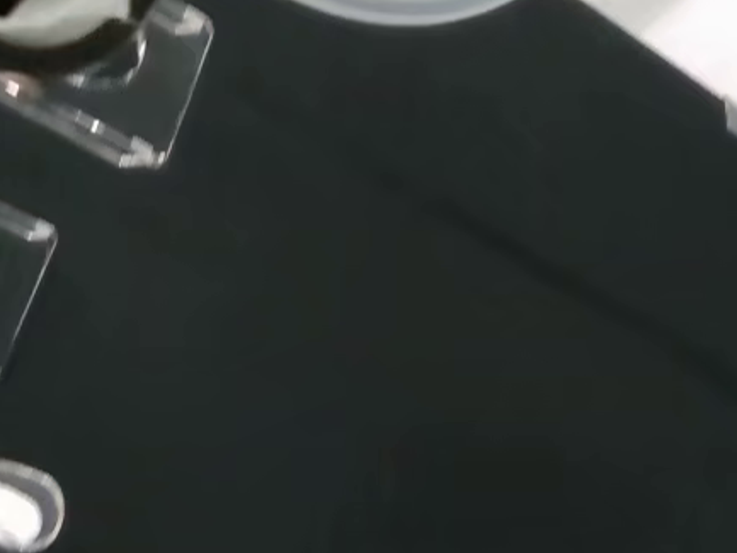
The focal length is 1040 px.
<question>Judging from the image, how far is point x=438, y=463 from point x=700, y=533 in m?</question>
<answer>0.227</answer>
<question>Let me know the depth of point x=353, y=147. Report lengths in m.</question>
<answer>0.699</answer>
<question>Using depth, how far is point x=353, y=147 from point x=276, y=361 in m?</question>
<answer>0.186</answer>
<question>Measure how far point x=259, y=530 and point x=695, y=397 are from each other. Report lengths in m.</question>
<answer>0.406</answer>
